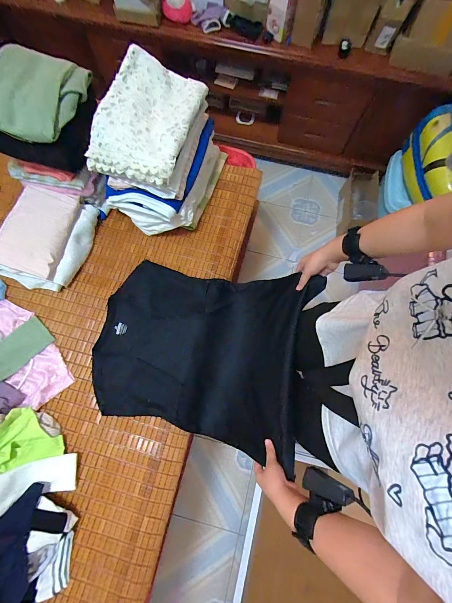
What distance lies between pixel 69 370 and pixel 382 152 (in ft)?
5.83

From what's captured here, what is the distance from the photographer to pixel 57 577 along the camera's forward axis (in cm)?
61.3

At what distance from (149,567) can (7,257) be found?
2.794 feet

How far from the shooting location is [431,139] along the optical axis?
104.1 cm

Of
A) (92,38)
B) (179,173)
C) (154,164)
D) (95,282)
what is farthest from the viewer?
(92,38)

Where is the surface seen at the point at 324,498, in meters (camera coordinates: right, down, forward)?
(0.145, 0.290, 0.395)

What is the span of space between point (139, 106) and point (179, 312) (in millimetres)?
515

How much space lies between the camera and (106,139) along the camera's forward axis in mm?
627

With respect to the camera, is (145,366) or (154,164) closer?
(154,164)

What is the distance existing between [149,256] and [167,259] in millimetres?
54

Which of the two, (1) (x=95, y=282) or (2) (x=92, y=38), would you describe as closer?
(1) (x=95, y=282)

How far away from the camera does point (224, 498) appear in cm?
111.4

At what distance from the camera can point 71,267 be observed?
0.77 metres

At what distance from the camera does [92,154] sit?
65.4cm

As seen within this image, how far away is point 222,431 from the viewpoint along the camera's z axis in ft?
2.13

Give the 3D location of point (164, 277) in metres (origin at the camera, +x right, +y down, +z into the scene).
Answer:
(-0.179, -0.069, 0.785)

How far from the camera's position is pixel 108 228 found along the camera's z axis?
0.85m

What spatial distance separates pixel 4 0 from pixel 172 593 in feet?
7.56

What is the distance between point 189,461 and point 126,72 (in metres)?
1.33

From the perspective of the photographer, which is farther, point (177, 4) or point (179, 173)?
point (177, 4)

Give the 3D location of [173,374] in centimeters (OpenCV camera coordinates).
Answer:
(-14.2, 19.7, 72.3)

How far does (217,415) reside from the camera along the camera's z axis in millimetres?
669

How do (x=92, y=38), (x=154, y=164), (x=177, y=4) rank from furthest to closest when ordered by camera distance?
(x=92, y=38) > (x=177, y=4) > (x=154, y=164)
